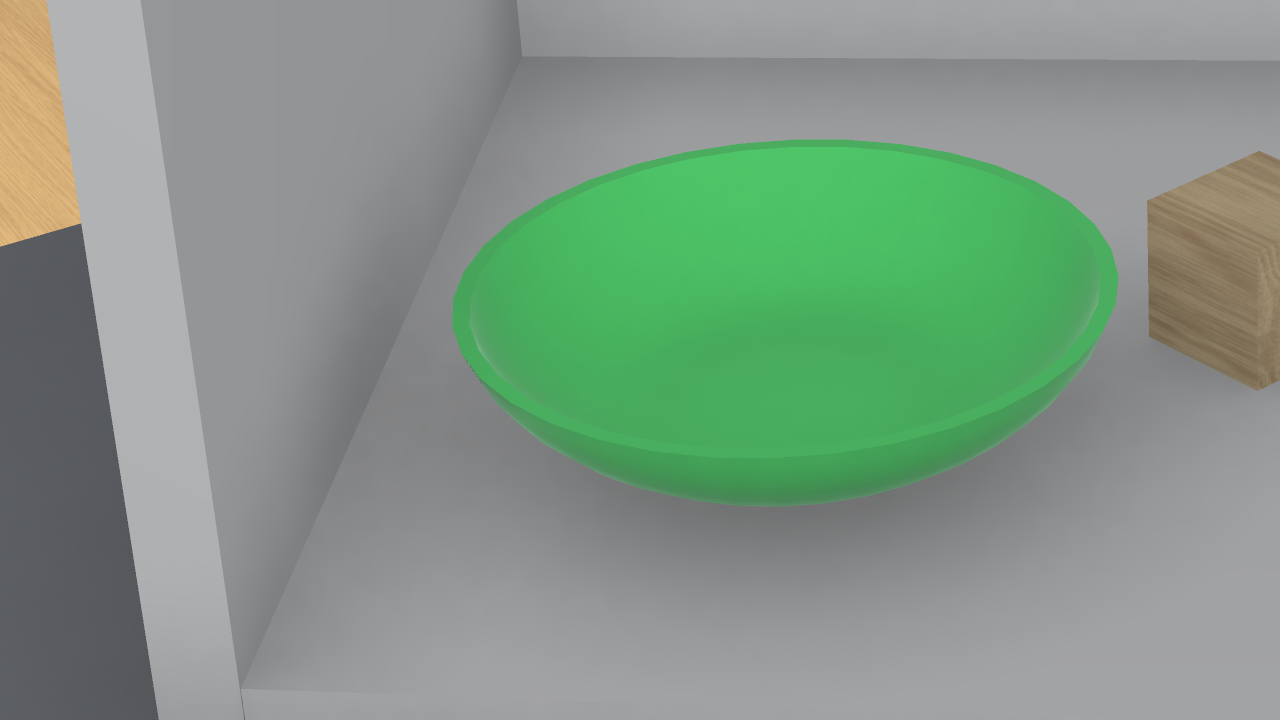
<question>Give me the range from the camera to the bowl at (x=786, y=317).</question>
<answer>That's 74.6 cm.</answer>
<question>Work out how far the cube at (x=1220, y=269) is from the camera's viewpoint.</question>
<answer>Maybe 71.5 cm.</answer>
<question>What's the z-distance of point (x=108, y=504) from the camera?</question>
<answer>The camera is 74.2 cm from point (x=108, y=504).</answer>
<question>Camera-to-point (x=646, y=318) range?</question>
<answer>It's about 74.5 cm away.</answer>
<question>Looking at this photo, would you say point (x=549, y=248) is nearer to the camera than point (x=78, y=130)? (Y/N)</question>
<answer>N</answer>
<question>What is the distance between the camera and point (x=1073, y=197)?</question>
<answer>Looks like 78.8 cm.</answer>
